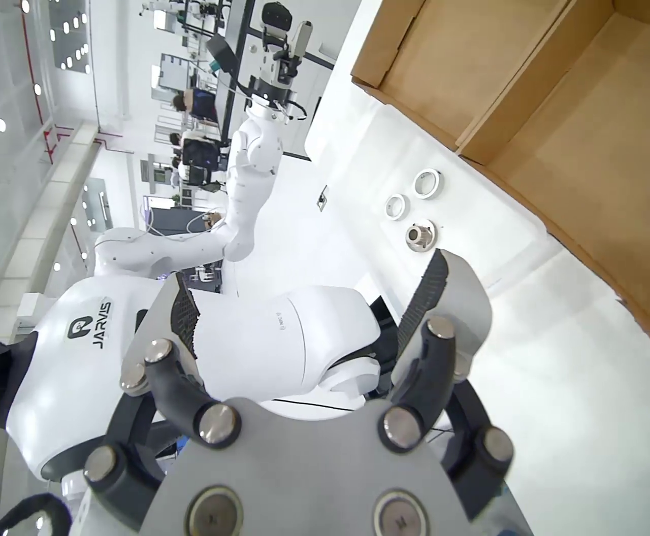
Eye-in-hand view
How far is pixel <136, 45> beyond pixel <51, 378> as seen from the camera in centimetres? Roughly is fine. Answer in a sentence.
Compared with pixel <51, 378>, pixel <136, 45> is farther from the lens by 355 centimetres.
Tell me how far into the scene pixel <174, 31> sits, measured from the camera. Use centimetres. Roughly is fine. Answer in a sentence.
The range from the camera to pixel <174, 31> is 374 centimetres.
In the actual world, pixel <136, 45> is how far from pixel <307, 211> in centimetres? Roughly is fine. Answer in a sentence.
Measured point to point, pixel <136, 45> and pixel <307, 211> are 466 centimetres apart.
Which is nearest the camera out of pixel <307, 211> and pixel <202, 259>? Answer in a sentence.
Between pixel <307, 211> and pixel <202, 259>, the one closer to the camera is pixel <202, 259>.
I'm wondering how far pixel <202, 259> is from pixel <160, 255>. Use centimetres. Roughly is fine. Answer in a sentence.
The estimated distance from pixel <202, 259> to pixel <160, 255> is 11 centimetres.
